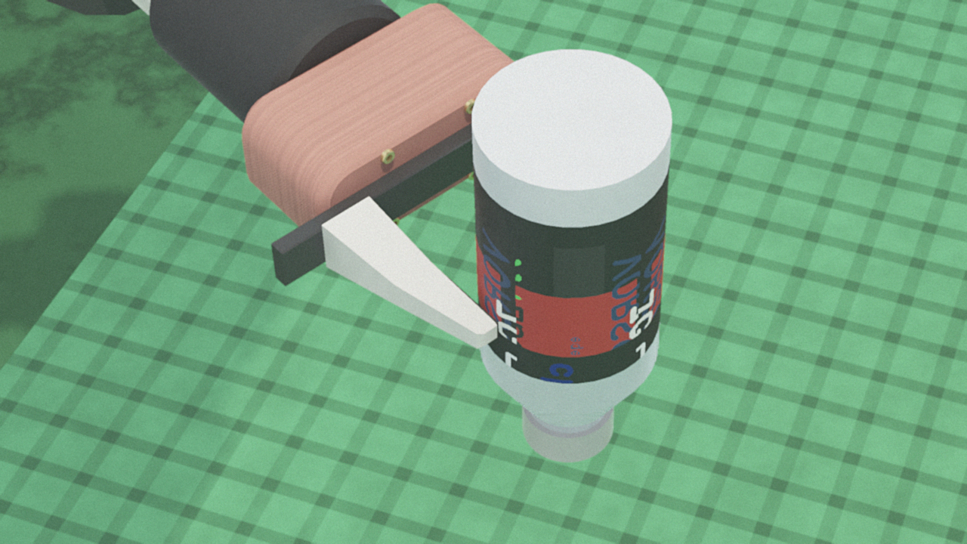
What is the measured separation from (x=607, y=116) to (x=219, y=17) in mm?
166

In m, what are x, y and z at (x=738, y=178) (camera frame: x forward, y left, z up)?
(2.406, -0.276, 0.101)

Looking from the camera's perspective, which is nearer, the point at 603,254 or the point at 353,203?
the point at 603,254

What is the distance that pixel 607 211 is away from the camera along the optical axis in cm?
61.8

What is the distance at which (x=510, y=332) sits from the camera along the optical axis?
2.182 ft

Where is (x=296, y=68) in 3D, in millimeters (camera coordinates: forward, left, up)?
(717, 60, 66)

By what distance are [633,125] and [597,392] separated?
0.309 feet

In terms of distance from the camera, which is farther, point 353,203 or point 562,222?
point 353,203

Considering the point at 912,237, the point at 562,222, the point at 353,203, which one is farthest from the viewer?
the point at 912,237

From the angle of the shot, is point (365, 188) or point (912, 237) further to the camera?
point (912, 237)

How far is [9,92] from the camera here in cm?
122.1

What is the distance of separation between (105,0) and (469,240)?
5.047 feet

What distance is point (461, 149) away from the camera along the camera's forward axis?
712mm

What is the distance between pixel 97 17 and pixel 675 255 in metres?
1.144

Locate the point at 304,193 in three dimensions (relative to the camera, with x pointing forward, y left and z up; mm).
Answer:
(696, 56, 24)

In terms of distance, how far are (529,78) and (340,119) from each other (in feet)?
0.282

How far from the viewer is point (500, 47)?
8.407ft

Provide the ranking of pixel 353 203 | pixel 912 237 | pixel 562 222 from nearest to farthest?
pixel 562 222 < pixel 353 203 < pixel 912 237

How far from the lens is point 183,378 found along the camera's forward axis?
2.202 meters

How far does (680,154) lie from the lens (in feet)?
7.983

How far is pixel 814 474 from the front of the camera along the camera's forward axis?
6.938 feet

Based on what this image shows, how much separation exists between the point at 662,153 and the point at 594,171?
21mm

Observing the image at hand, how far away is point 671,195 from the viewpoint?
2387 mm
